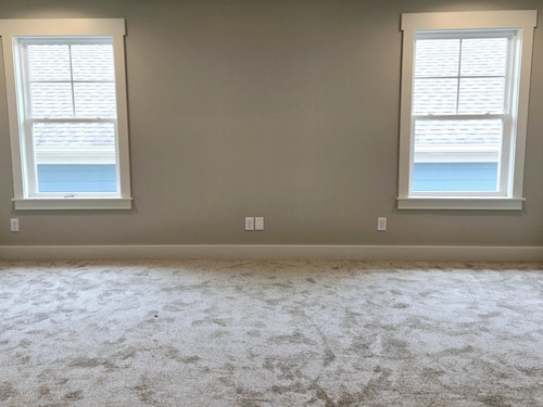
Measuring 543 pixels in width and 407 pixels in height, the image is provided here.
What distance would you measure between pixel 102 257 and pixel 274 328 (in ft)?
7.05

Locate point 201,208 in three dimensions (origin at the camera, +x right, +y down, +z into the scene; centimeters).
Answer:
(-71, 5, 351)

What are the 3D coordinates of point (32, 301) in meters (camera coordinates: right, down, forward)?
(-1.78, 0.72, 2.60)

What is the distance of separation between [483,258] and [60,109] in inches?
173

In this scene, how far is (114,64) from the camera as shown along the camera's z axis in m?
3.23

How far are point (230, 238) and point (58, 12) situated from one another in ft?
8.87

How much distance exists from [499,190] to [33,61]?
4719 millimetres

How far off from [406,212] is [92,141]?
318cm

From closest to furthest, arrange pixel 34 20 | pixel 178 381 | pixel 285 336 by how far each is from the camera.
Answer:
1. pixel 178 381
2. pixel 285 336
3. pixel 34 20

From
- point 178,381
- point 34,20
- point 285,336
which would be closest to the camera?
point 178,381

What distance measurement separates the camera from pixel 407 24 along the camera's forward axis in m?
3.17

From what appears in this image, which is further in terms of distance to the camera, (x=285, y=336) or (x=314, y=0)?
(x=314, y=0)

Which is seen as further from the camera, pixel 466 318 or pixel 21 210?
pixel 21 210

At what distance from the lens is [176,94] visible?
130 inches

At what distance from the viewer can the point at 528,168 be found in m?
3.38

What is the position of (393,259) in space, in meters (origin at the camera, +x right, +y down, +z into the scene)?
(1.20, 0.55, 3.53)

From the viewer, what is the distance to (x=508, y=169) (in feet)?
11.2

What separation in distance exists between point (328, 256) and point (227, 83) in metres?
1.98

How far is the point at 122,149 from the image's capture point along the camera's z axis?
11.1 feet

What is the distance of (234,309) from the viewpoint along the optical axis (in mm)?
2493

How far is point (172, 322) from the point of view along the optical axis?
2.31 m

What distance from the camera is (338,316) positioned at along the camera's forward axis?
241 centimetres

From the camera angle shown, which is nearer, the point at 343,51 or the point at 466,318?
the point at 466,318
